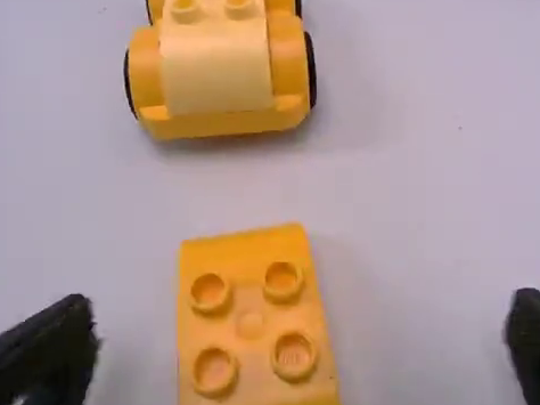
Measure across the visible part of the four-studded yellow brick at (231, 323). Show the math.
Physical size ≈ 3.2 cm
Edge pixels: (177, 324), (325, 322)
Size in the image = √((325 - 177)² + (324 - 322)²) = 148 px
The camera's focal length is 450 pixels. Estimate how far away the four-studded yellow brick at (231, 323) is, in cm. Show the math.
Distance from the camera = focal length × physical size / size in the image = 450 × 3.2 / 148 = 9.7 cm
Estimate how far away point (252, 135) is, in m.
0.158
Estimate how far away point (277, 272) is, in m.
0.102
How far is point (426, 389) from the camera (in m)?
0.106
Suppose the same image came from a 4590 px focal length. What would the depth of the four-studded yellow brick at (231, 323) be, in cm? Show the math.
Distance from the camera = focal length × physical size / size in the image = 4590 × 3.2 / 148 = 99.2 cm
